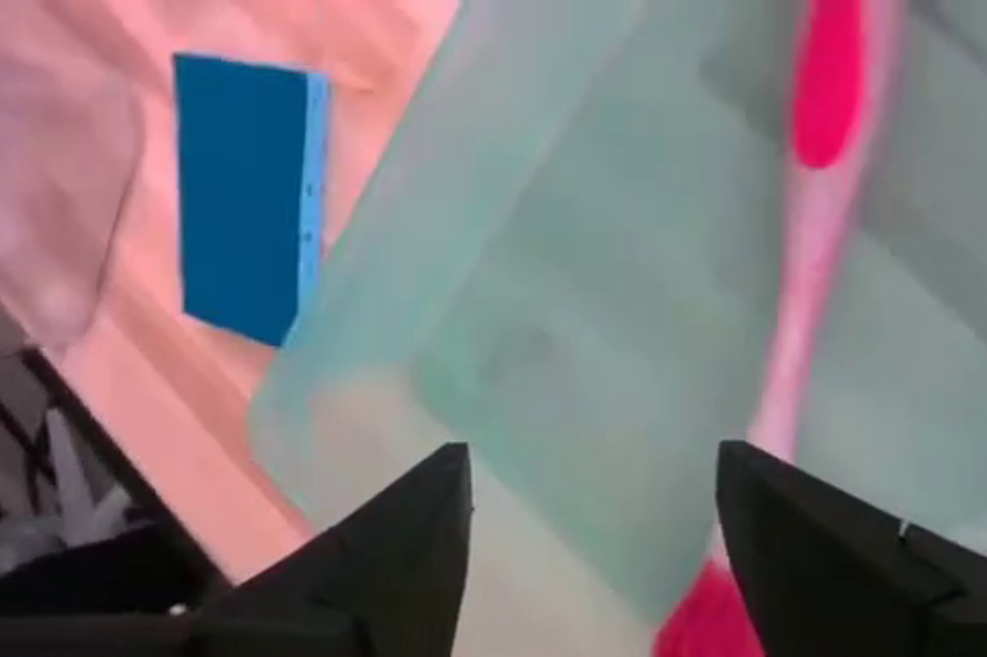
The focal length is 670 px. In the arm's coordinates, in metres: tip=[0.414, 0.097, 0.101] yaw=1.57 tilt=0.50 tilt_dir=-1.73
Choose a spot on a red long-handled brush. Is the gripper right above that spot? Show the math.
Red long-handled brush: at (793, 308)
Going straight down, the gripper lands at: (746, 342)
Error right in the image ~ 0.012 m
Error up in the image ~ 0.011 m
Image right, in the arm's axes = (cos(yaw), sin(yaw)) = (cos(1.57), sin(1.57)) = (0.001, 1.000)
Image up, in the arm's axes = (-sin(yaw), cos(yaw)) = (-1.000, 0.001)
Move = error right * image right + error up * image up = 0.012 * (0.001, 1.000) + 0.011 * (-1.000, 0.001) = (-0.011, 0.012) m
New position = tip + move = (0.414, 0.097) + (-0.011, 0.012) = (0.403, 0.109) m
Length of the move = sqrt((-0.011)**2 + 0.012**2) = 0.016 m
Lined up (within 0.02 m)? 0.016 < 0.02, so yes
